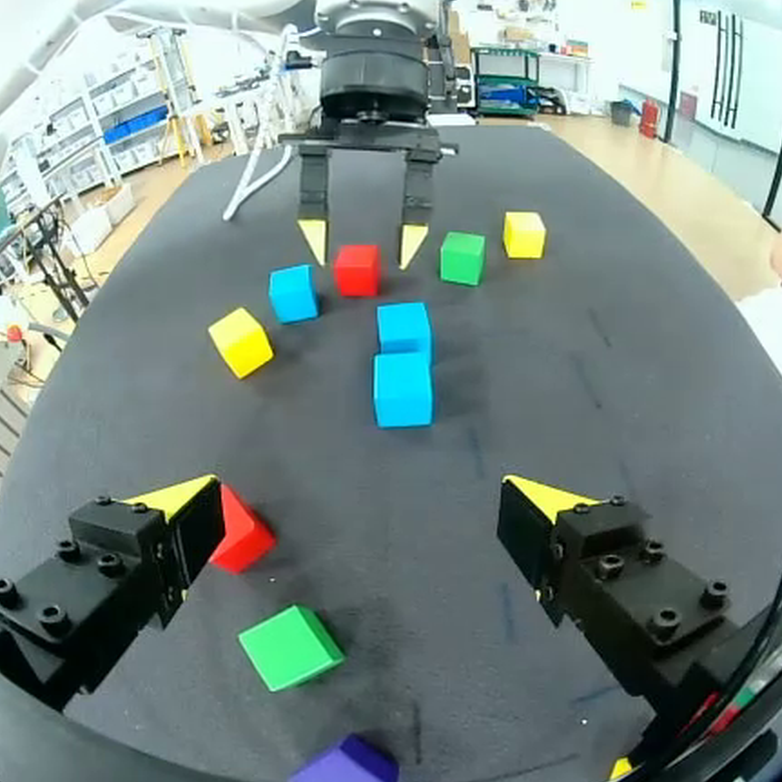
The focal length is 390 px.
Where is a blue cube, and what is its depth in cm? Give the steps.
Position in the image: (293, 287)
Opposite edges: (288, 269), (297, 319)
Span in pixels = √((297 - 288)² + (319 - 269)²) = 51 px
Real span ≈ 3.8 cm
Depth = focal length × real span / span in pixels = 390 × 3.8 / 51 = 29.1 cm
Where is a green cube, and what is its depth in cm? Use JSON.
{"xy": [461, 256], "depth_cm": 28.2}
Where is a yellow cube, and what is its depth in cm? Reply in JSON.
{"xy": [240, 338], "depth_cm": 23.9}
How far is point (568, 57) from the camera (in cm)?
300.6
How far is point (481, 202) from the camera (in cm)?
39.0
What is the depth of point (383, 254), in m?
0.336
